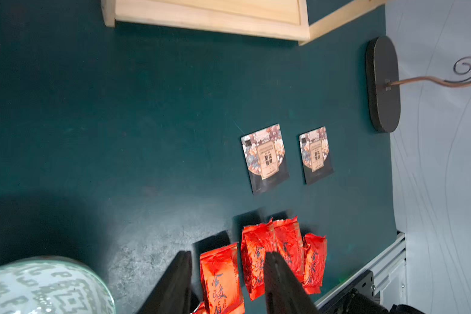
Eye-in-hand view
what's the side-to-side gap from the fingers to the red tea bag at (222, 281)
0.4 inches to the left
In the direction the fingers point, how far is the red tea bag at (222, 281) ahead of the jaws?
3.7 inches
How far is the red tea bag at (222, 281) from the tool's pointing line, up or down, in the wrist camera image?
6.5 inches down
